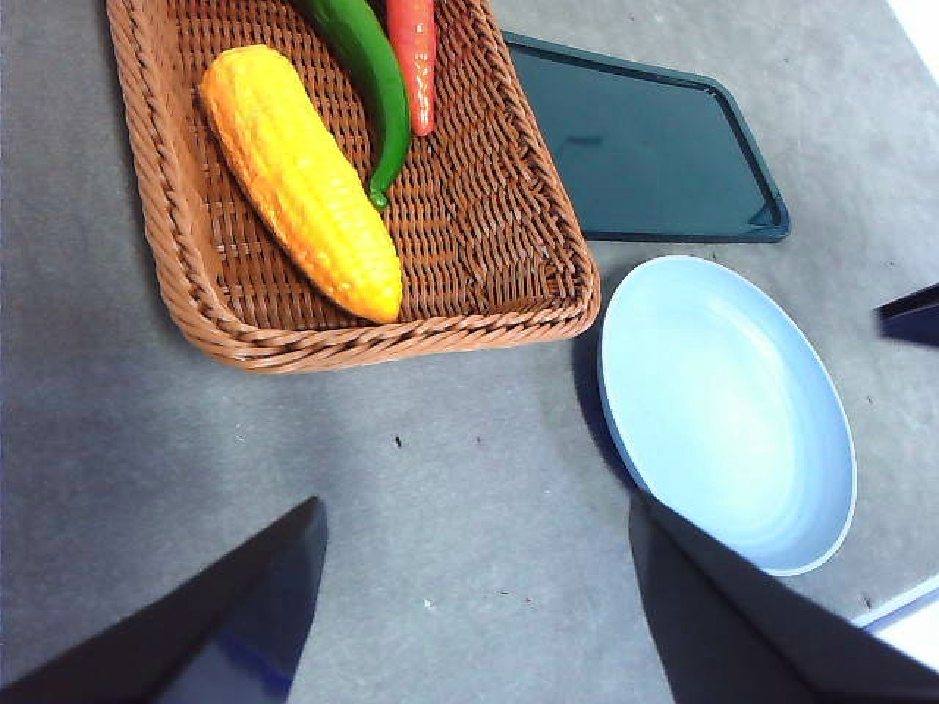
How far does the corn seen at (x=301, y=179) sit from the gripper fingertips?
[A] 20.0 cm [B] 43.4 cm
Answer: A
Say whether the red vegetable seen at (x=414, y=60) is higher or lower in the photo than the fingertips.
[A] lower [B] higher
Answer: B
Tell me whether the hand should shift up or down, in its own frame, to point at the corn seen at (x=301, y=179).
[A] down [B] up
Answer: B
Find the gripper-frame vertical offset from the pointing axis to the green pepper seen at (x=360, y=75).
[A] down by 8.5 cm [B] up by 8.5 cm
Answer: B
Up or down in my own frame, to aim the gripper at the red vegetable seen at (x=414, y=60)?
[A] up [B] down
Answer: A
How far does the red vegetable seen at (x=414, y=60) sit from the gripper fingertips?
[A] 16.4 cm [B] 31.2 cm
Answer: B
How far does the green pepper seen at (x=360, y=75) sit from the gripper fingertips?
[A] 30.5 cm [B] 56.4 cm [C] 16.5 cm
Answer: A
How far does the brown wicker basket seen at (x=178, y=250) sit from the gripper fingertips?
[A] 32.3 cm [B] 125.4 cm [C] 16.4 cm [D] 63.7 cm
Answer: C
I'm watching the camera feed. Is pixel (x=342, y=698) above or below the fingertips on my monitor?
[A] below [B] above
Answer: A
